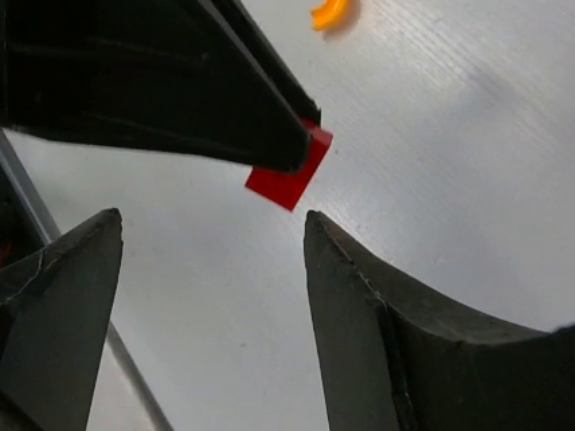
**How much left-right adjustment before the fingers are lined up with the small red plastic brick at (280, 187), in m? Return JSON. Positive means right.**
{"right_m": 0.020}

**How much more forward travel do the fingers need to be level with the small red plastic brick at (280, 187), in m? Return JSON.**
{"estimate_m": 0.008}

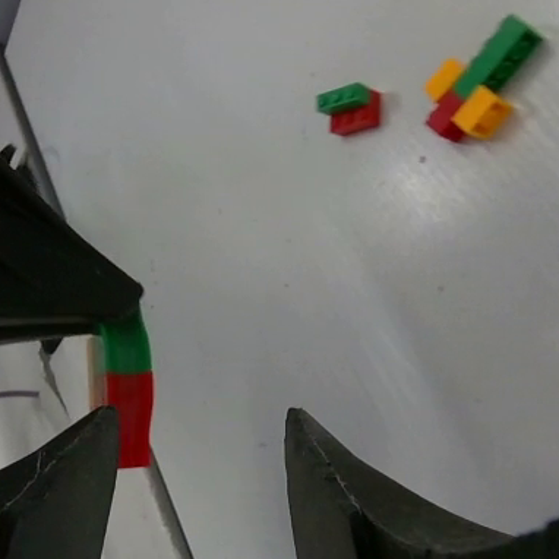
**How much left-right adjustment before the fingers are lined up with the green brick at (350, 95), in m? Return JSON. Count right as positive.**
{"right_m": 0.064}

**How much more forward travel do the fingers need to be level with the green brick at (350, 95), in m? Return JSON.**
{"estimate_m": 0.178}

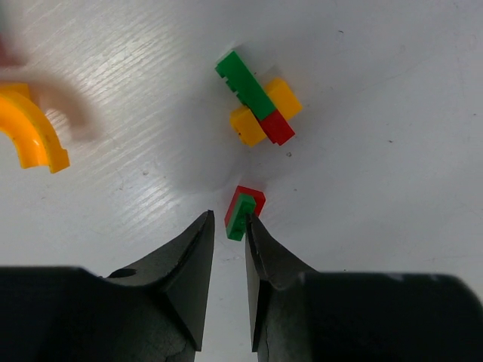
**How much left-right adjustment before the fingers are lined up with the green lego at (242, 83), in m? Return JSON. Count right as positive.**
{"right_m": 0.006}

**How much more forward travel do the fingers need to be level with the green lego at (242, 83), in m? Return JSON.**
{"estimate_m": 0.034}

